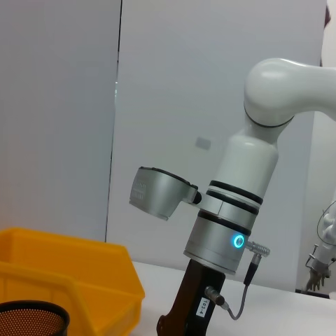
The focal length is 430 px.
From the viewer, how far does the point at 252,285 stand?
0.822 m

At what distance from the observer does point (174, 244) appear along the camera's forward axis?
89.3cm

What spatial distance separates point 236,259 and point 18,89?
15.53 inches

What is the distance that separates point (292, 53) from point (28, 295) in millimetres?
629

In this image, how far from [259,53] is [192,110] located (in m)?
0.168

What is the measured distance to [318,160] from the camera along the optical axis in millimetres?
2545

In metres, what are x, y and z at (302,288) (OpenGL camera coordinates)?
(0.672, -0.608, -2.171)

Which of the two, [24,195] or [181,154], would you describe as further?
[181,154]

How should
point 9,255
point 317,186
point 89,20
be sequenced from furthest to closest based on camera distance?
point 317,186, point 89,20, point 9,255

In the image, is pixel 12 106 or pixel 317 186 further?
pixel 317 186

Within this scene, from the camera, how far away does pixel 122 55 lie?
90.8cm

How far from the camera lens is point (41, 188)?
0.696 m

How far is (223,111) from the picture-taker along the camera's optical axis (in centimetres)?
85.5

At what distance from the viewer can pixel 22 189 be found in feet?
2.132

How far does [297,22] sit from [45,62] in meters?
0.465

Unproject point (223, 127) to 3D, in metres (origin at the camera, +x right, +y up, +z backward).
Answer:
(0.110, 0.081, -0.857)

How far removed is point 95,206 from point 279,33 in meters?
0.497

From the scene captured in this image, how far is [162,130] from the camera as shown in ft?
2.929

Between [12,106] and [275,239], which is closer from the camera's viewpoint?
[12,106]

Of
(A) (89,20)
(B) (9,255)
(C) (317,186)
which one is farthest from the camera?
(C) (317,186)

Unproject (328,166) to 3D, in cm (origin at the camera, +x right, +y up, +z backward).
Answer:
(94.1, 1.0, -253.8)

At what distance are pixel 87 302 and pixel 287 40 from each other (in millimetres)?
588

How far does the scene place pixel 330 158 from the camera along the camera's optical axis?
253.6 centimetres
